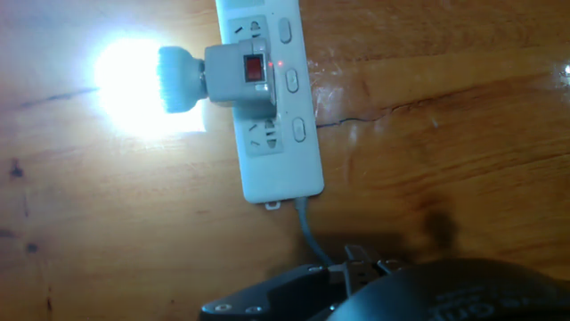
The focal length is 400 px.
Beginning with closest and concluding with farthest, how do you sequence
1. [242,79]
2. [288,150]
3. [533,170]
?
[242,79], [288,150], [533,170]

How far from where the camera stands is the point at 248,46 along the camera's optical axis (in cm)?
29.8

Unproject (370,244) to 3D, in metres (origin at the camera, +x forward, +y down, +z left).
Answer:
(0.390, 0.080, -0.077)

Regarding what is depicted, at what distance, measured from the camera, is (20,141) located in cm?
39.2

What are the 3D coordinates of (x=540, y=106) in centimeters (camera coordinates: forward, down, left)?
(38.9, -5.4, -24.0)

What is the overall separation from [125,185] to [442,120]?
1.027 ft

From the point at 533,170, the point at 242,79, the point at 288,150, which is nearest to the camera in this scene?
the point at 242,79

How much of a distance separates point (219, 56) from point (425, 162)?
0.219 meters

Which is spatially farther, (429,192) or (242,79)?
(429,192)

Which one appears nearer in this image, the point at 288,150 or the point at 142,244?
the point at 288,150

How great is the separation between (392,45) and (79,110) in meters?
0.309

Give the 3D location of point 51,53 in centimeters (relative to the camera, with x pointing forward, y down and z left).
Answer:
(39.2, -10.6, 23.2)

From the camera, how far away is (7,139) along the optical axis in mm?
392

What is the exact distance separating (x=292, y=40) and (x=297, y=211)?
0.522ft

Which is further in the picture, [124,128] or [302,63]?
[124,128]

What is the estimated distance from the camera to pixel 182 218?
39.1 cm

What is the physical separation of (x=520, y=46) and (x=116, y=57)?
391 mm

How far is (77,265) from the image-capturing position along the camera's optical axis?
392 millimetres

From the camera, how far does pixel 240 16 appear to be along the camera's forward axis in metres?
0.359

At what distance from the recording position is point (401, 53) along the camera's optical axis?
390 millimetres

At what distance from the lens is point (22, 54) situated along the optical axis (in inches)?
15.44

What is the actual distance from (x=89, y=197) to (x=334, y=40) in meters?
0.282

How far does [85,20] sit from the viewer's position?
0.392 meters
